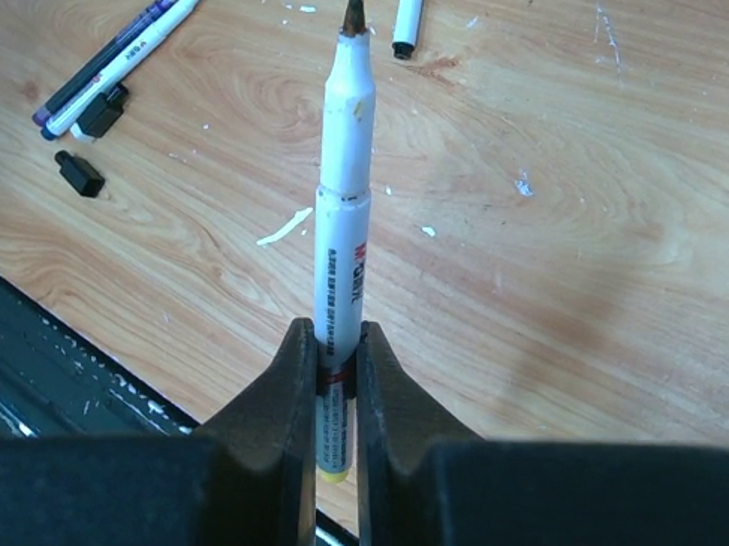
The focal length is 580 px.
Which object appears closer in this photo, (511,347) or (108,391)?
(511,347)

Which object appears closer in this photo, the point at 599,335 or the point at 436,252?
the point at 599,335

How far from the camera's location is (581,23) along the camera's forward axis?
0.750ft

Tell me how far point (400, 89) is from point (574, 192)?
0.088m

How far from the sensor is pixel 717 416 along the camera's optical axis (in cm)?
20.9

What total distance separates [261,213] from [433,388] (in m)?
0.117

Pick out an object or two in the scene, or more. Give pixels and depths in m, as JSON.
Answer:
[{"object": "white marker", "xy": [345, 187], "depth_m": 0.098}]

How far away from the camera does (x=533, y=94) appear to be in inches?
9.26

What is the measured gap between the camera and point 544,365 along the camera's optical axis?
0.762ft

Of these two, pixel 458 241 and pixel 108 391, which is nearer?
pixel 458 241

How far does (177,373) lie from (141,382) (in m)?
0.027

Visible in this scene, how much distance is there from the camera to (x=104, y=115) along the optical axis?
31.5cm

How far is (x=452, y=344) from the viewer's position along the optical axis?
24.7 centimetres

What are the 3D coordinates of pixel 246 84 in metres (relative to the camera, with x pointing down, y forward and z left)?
(-0.095, 0.290, 0.060)

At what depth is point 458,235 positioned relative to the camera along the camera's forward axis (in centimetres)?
24.6

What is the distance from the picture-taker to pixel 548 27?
23.3cm

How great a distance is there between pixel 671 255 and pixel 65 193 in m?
0.319

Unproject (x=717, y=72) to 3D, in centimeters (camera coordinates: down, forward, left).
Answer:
(-7.2, 21.0, -12.7)
